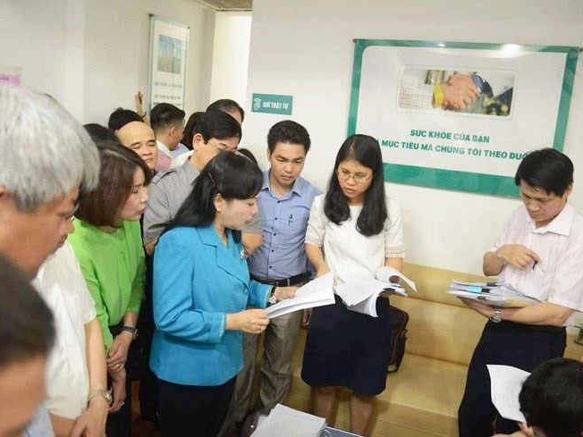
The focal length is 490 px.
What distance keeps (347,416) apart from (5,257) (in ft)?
8.09

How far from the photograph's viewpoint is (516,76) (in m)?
2.81

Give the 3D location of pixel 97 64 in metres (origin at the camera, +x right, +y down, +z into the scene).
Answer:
(-1.44, -1.14, 3.62)

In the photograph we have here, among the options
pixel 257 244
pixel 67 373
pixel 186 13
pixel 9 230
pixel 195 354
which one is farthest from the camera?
pixel 186 13

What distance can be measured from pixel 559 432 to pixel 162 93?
404 centimetres

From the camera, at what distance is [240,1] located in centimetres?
455

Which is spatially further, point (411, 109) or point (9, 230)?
point (411, 109)

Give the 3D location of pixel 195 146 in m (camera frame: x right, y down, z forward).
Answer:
(-0.49, -0.37, 2.48)

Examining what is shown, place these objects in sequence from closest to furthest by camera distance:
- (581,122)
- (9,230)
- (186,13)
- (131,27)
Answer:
(9,230), (581,122), (131,27), (186,13)

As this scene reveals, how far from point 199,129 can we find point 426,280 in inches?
64.9

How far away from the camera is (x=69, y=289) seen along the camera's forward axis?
1208mm

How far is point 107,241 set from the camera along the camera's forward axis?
1593 millimetres

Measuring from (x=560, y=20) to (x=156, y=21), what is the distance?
310cm

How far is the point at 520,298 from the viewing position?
1881 mm

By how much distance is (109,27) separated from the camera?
12.1 feet

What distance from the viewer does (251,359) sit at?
2.54 m

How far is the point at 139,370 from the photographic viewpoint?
6.96ft

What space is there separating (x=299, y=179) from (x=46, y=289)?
64.7 inches

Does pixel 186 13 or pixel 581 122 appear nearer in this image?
pixel 581 122

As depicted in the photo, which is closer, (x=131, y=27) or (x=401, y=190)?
(x=401, y=190)

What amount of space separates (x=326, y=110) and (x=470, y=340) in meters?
1.68

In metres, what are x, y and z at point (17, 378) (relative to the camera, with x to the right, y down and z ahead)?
(-0.25, 0.15, 0.45)

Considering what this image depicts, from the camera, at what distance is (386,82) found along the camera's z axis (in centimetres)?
306
